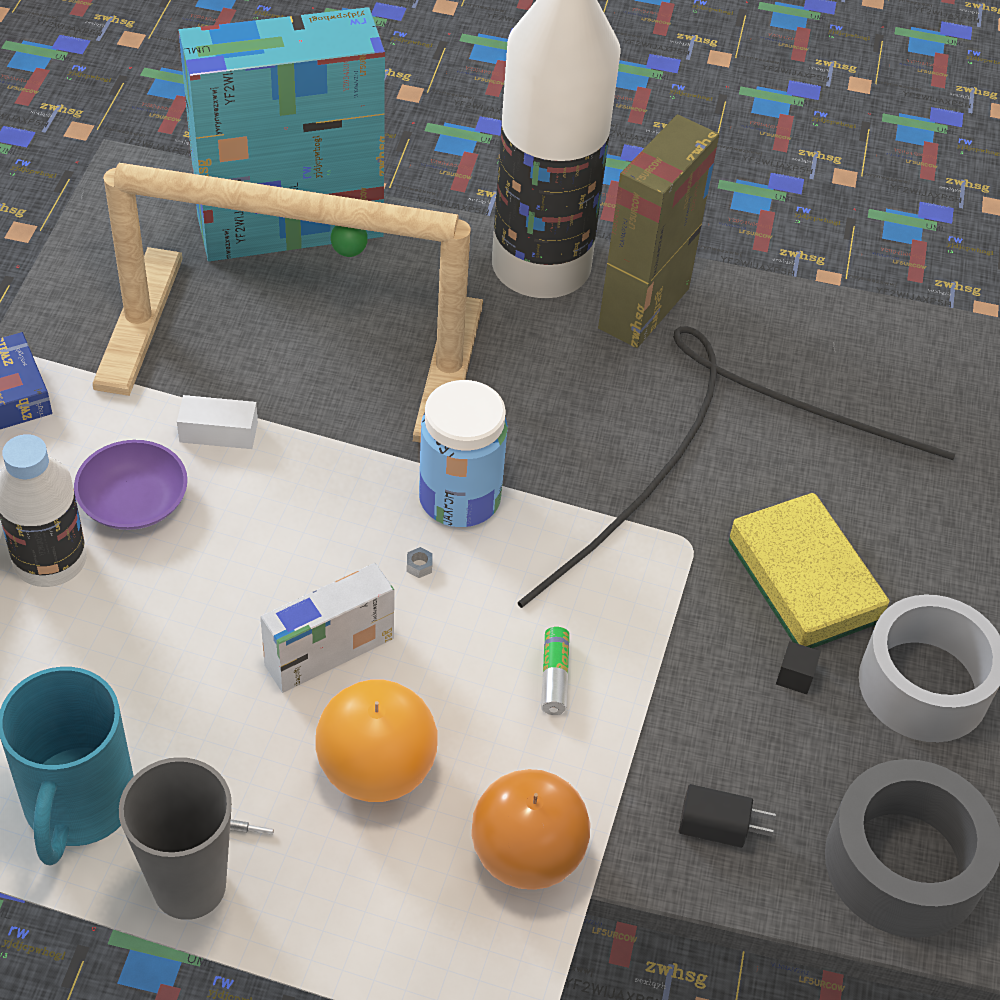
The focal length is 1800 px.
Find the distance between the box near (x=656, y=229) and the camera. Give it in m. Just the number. 1.4
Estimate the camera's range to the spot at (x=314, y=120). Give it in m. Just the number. 1.5
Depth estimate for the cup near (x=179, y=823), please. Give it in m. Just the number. 1.2
